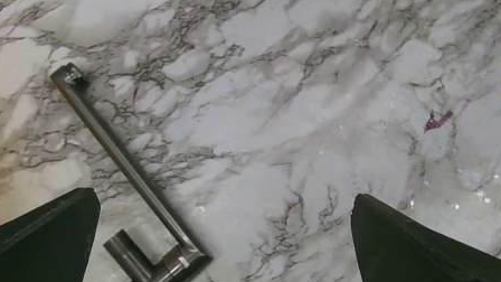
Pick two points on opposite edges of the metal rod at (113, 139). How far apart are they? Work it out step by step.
True span ≈ 17.9 cm
Edges: (60, 68), (198, 252)
Apparent span = √((198 - 60)² + (252 - 68)²) = 230 px
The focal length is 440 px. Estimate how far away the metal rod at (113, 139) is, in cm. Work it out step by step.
Depth = focal length · true span / apparent span = 440 · 17.9 / 230 = 34.2 cm
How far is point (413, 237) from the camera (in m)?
0.10
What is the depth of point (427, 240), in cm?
9.9
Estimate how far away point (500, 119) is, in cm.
35.0
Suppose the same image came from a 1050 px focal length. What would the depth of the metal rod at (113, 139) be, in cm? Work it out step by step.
Depth = focal length · true span / apparent span = 1050 · 17.9 / 230 = 81.7 cm
